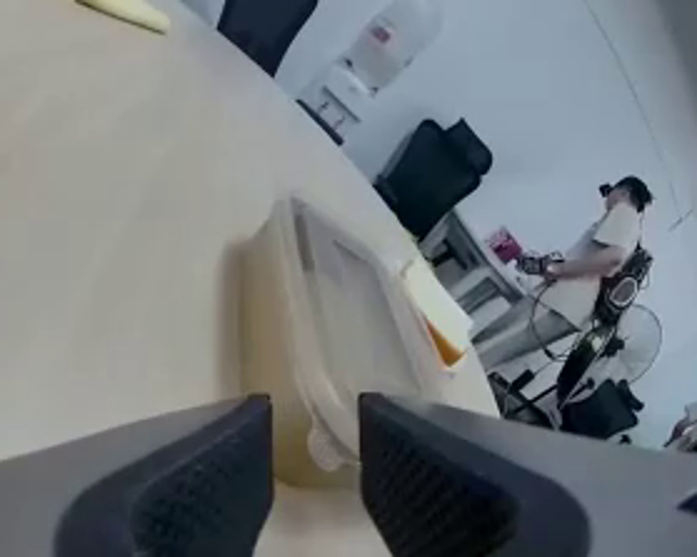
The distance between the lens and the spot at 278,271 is 18.3 centimetres.
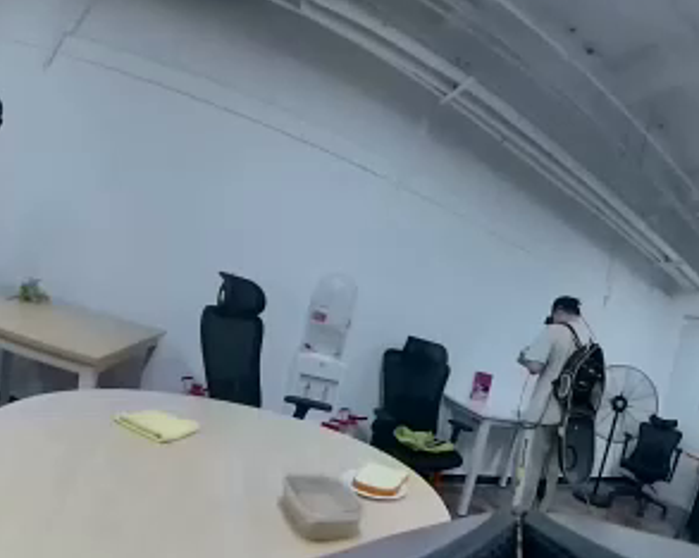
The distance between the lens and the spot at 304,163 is 250.2 centimetres.
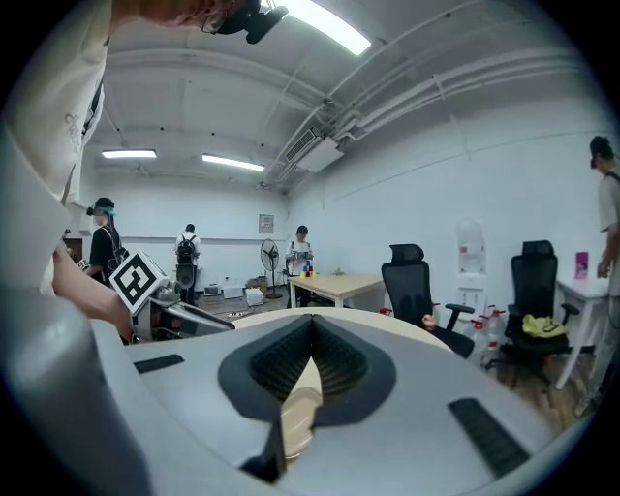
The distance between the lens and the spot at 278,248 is 449.8 centimetres.
